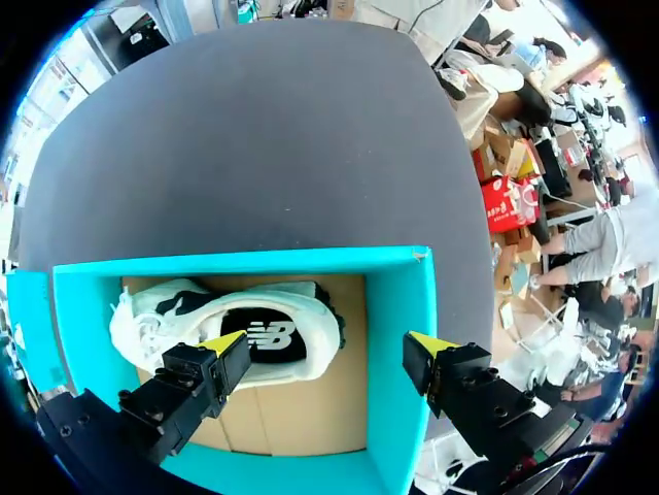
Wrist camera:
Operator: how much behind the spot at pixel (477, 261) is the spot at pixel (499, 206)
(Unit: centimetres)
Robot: 64.8 cm
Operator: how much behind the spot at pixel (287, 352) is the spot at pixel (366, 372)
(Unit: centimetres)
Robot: 5.6 cm
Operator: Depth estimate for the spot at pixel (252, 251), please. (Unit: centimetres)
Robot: 25.1 cm
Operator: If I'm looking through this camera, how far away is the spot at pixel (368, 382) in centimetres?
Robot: 24.9 cm
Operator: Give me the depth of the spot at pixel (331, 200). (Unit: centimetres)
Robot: 26.9 cm
